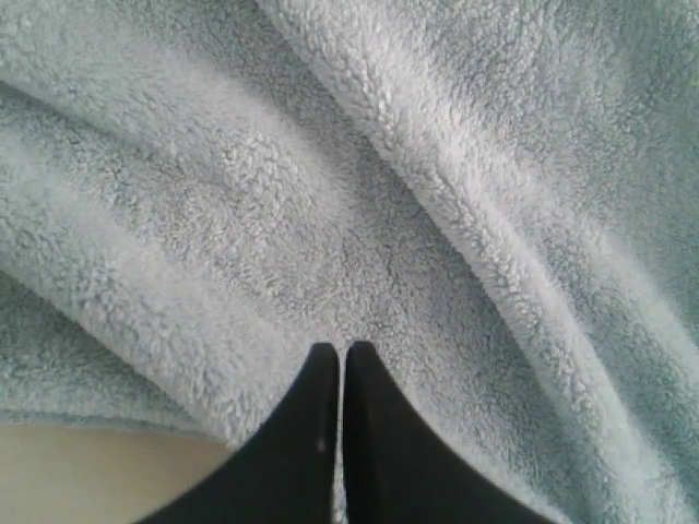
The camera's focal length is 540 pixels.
### Determine whether the spot at (663, 467) is positioned at a distance of less than 400 mm from the camera.
yes

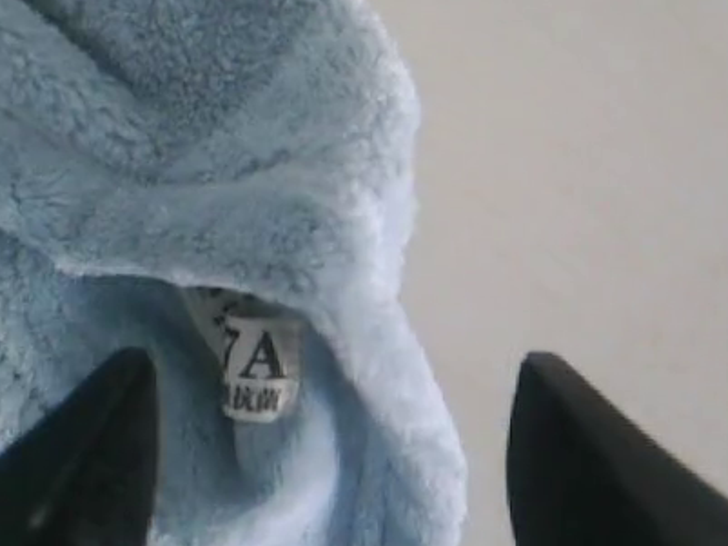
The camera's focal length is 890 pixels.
### Determine whether the small white tag at (255, 369) is positioned at a distance of less than 390 mm from the camera.
yes

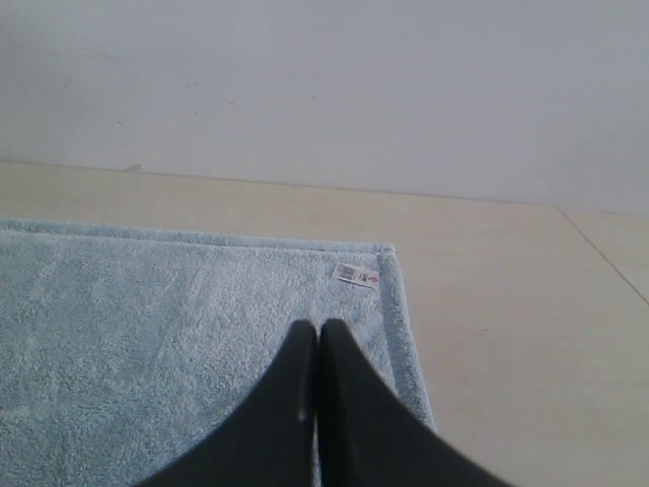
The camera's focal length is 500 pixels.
### Determine whether the towel at (152, 326) is positioned at a distance of less than 230 mm from the camera.
no

